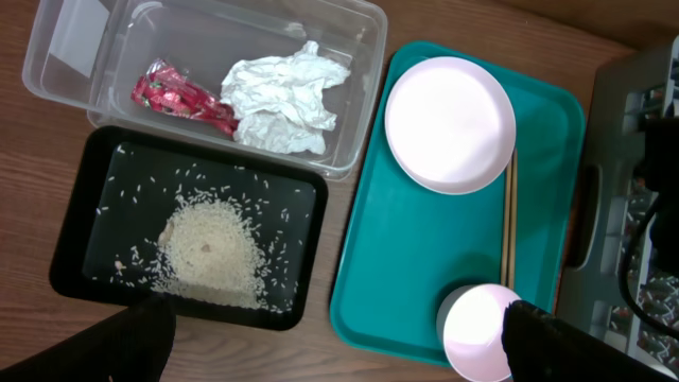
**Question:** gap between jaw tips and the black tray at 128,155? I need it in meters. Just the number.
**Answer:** 0.409

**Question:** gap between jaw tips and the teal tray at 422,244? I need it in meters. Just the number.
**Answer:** 0.387

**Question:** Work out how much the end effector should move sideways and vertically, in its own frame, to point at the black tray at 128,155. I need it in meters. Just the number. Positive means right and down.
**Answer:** [-0.253, 0.068]

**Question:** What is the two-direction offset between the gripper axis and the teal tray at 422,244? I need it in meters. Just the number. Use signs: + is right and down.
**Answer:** [0.111, 0.195]

